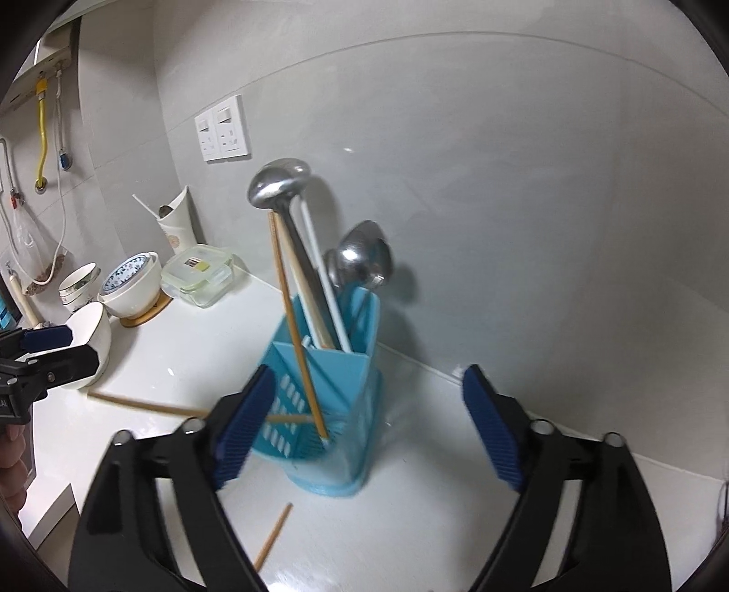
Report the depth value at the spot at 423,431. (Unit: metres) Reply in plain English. The distance from the camera to the spot at 423,431 is 0.269m.
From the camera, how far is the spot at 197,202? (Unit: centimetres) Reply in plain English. The range from the camera to the spot at 197,202 is 52.7cm.
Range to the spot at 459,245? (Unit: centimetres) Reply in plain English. Seen from the camera, the spot at 459,245 lies at a depth of 21.3cm.
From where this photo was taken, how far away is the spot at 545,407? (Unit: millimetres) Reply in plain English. Relative to the camera, the spot at 545,407 sits at a depth of 242mm.
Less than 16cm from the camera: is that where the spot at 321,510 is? nope
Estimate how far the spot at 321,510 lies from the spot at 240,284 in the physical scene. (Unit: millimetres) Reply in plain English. The spot at 321,510 lies at a distance from the spot at 240,284 of about 430mm.
